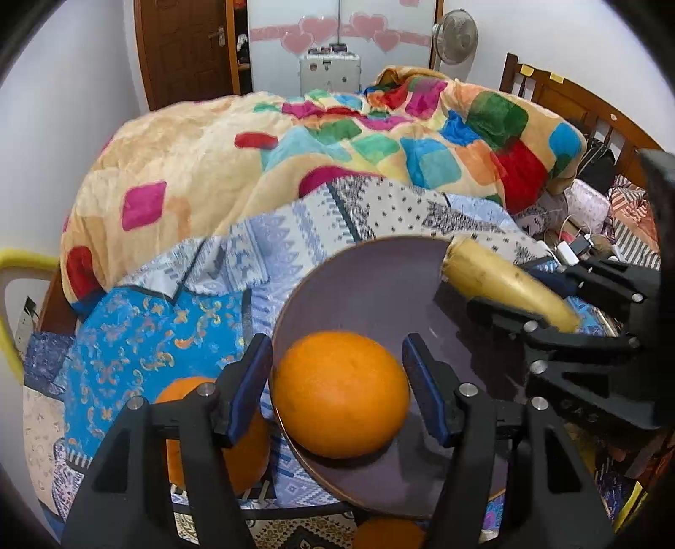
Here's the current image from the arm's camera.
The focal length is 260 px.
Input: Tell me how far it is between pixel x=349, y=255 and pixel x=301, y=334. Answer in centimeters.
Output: ~7.0 centimeters
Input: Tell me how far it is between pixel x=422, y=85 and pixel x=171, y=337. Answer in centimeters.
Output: ~86.3 centimeters
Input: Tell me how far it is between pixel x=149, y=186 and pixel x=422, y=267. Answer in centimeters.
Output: ~43.0 centimeters
